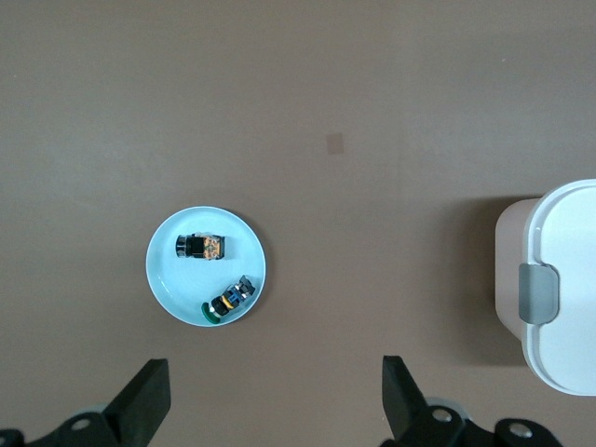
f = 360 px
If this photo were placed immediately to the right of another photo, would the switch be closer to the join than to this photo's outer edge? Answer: yes
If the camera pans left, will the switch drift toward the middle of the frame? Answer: yes
